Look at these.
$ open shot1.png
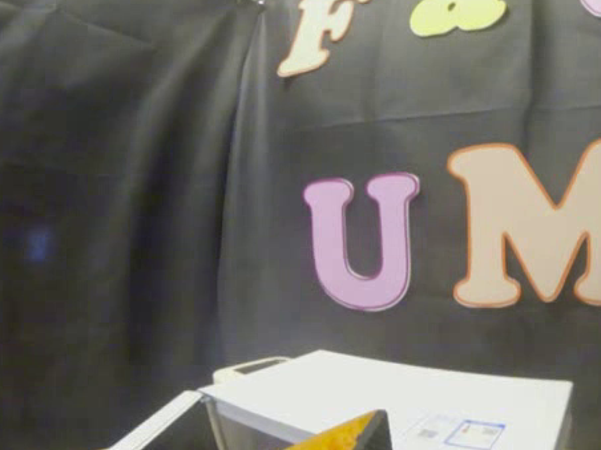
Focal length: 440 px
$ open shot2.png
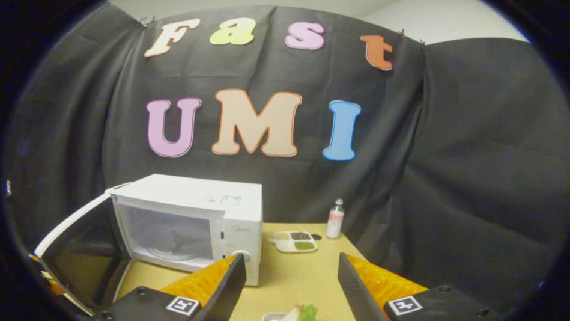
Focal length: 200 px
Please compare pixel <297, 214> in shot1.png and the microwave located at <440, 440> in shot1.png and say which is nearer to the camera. microwave located at <440, 440> in shot1.png
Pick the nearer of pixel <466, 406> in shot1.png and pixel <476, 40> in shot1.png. pixel <466, 406> in shot1.png
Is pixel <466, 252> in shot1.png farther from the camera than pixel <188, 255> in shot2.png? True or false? True
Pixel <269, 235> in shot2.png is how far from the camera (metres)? 0.716
